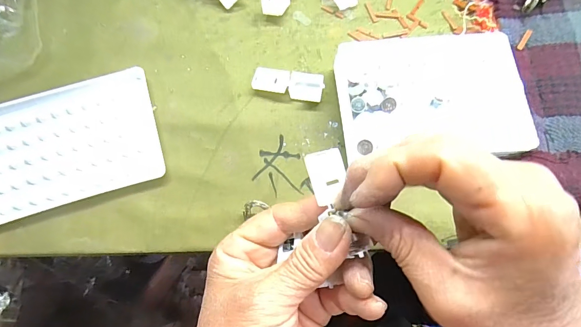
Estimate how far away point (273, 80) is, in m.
0.28
